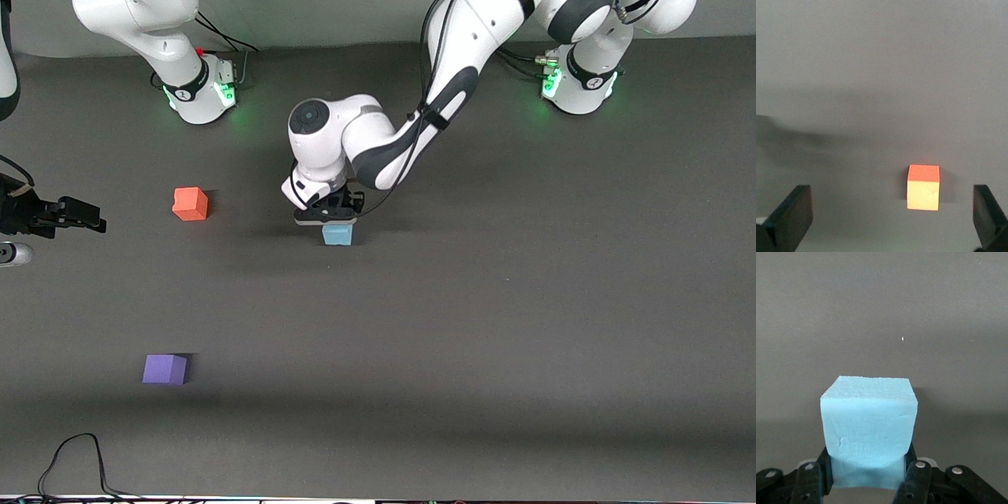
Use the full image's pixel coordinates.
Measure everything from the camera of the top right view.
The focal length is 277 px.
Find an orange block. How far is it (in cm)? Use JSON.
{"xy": [923, 186], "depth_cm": 51.7}
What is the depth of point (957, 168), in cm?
56.4
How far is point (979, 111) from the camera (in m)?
0.53
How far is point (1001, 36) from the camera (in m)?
0.49
